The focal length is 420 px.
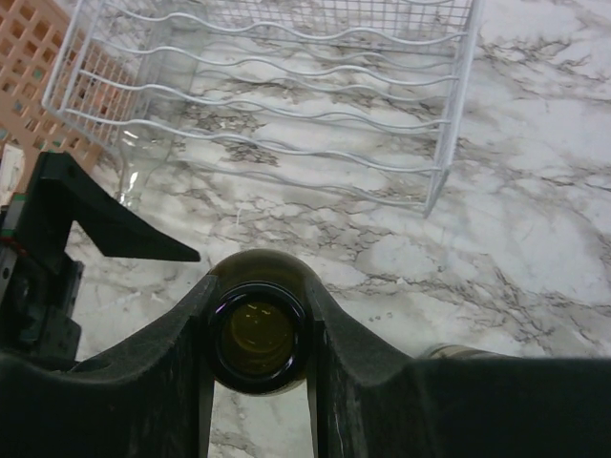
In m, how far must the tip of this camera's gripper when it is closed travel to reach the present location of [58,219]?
0.173

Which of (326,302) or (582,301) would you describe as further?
(582,301)

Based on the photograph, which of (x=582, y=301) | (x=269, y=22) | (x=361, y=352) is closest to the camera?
(x=361, y=352)

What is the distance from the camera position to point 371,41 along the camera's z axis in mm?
505

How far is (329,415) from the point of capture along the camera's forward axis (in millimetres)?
85

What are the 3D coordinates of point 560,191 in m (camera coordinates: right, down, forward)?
(0.260, -0.039, 0.437)

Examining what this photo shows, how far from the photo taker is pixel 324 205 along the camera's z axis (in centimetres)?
46.7

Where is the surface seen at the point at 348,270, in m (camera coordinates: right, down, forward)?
(0.046, 0.044, 0.448)

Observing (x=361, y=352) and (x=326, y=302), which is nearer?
(x=361, y=352)

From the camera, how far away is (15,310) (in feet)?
0.727

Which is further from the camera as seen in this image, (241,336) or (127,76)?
(127,76)

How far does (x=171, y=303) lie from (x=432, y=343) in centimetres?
28.6

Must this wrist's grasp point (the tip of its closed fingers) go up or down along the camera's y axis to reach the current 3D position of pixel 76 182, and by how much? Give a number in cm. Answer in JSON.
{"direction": "up", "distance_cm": 4.8}

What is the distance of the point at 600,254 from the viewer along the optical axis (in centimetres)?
41.9

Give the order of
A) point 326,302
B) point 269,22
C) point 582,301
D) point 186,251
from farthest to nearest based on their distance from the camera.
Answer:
point 269,22 > point 582,301 > point 186,251 > point 326,302

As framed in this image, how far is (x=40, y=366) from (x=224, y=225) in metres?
0.271

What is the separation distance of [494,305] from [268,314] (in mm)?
363

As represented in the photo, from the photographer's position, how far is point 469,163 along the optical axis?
17.97 inches

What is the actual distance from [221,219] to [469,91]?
0.316 m

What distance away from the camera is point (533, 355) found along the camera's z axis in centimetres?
40.7

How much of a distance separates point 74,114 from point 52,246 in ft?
0.686

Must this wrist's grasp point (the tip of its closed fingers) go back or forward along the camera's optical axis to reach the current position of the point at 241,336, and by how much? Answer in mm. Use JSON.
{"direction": "back", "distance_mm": 29}

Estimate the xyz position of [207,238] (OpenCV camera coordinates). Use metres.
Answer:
(-0.115, 0.011, 0.477)

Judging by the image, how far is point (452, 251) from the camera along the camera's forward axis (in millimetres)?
438

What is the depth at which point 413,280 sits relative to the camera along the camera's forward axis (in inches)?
17.21

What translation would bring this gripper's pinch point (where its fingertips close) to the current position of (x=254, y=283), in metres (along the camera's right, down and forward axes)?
(-0.001, -0.003, -0.024)

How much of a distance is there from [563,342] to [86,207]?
430 mm
